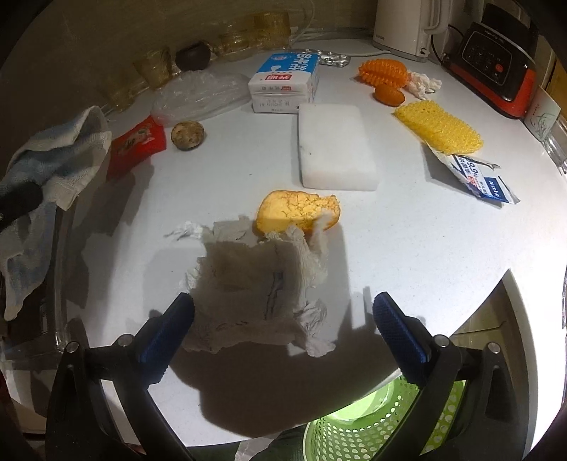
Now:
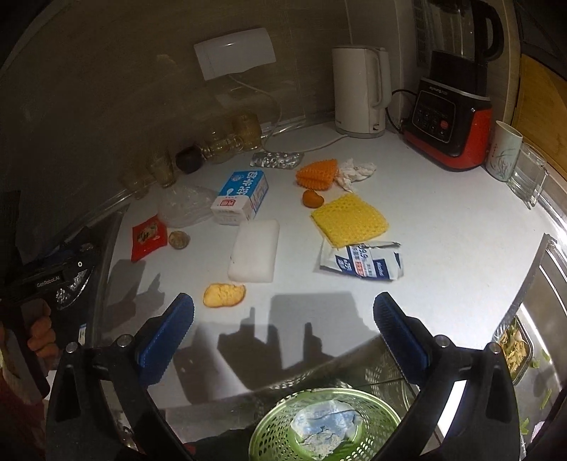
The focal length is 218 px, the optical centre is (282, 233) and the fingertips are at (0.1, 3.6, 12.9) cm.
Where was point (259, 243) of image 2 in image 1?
[346, 131]
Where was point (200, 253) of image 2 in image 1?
[228, 150]
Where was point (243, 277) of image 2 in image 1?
[336, 177]
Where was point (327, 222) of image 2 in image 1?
[427, 120]
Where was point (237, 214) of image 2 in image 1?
[295, 92]
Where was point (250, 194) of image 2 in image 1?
[310, 72]
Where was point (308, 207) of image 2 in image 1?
[385, 104]
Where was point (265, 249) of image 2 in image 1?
[359, 141]
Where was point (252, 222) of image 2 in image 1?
[321, 105]
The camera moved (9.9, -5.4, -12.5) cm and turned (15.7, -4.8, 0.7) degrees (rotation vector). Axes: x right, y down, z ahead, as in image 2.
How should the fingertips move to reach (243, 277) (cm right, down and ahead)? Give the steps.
Match in image 1: (336, 177)
Lens distortion: small
With the camera's turn undone = (336, 177) rotated by (-15.7, 4.8, -0.7) degrees = (354, 237)
Disparity in x = 354 − 243 = 111 px
Pixels from centre = 354 − 282 = 72 px
Depth = (focal length × move right − pixels from centre × move ahead) ÷ disparity = (218 × 9.9 − 72 × (-12.5)) ÷ 111 = (2158.2 − (-900)) ÷ 111 = 3058.2 ÷ 111 = 27.6 cm
Right of the camera ≈ -5.1 cm
Down from the camera ≈ 5.6 cm
Offset = (right, down, depth) − fingertips = (-5.1, 5.6, 27.6) − (0.1, 3.6, 12.9) = (-5.2, 2.0, 14.7) cm
Between the fingers? no
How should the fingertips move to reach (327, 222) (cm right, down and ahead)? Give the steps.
Match in image 1: (427, 120)
Lens distortion: too large to triangulate
Depth by eye ≈ 30.8 cm
Right of the camera ≈ 6.4 cm
Down from the camera ≈ -1.7 cm
Offset = (right, down, depth) − fingertips = (6.4, -1.7, 30.8) − (0.1, 3.6, 12.9) = (6.3, -5.3, 17.9) cm
Between the fingers? no
